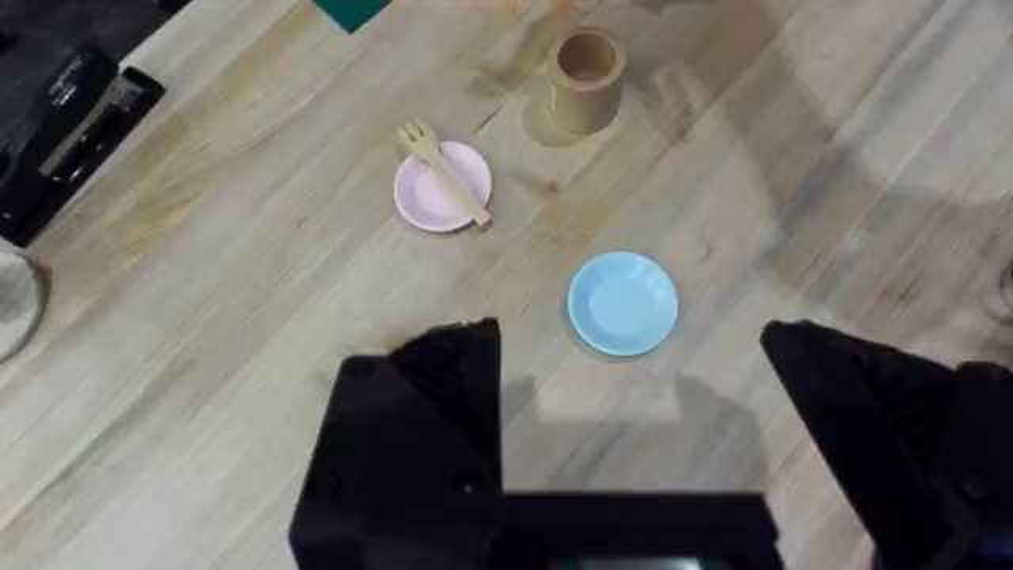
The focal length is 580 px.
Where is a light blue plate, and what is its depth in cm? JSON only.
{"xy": [624, 298], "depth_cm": 42.9}
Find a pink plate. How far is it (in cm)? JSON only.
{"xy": [428, 206], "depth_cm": 46.7}
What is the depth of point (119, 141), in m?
0.514
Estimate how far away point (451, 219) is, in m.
0.459
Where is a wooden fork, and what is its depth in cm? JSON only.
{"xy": [417, 135], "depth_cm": 46.9}
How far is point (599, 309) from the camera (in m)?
0.428
